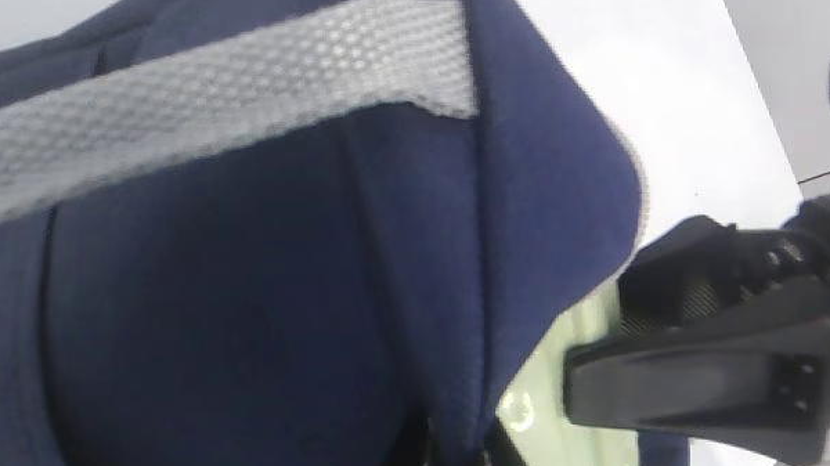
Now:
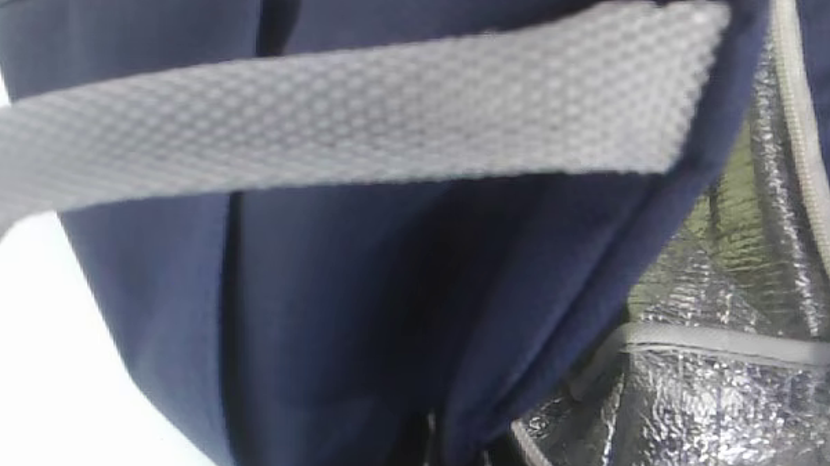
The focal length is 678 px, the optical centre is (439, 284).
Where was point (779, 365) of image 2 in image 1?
out of view
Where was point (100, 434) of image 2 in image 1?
out of view
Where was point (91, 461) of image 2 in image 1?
out of view
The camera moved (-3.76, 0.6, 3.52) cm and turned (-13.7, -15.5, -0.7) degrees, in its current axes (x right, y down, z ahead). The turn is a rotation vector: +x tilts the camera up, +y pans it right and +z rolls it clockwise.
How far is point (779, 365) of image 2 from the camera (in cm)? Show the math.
Match in image 1: out of view, so can't triangulate
Depth by eye: about 23.6 cm
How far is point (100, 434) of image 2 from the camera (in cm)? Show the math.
Match in image 1: out of view, so can't triangulate
Depth by eye: about 24.6 cm
